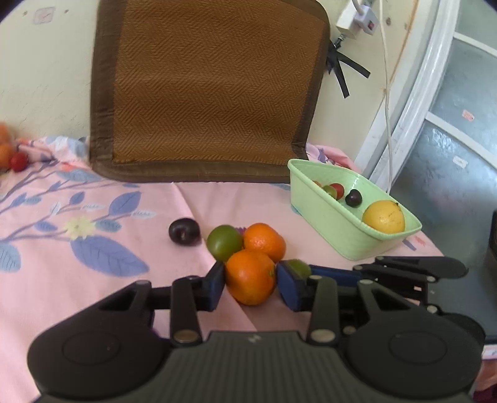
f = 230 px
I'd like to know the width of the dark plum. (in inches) 1.0
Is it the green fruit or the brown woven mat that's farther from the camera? brown woven mat
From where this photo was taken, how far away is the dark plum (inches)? 7.1
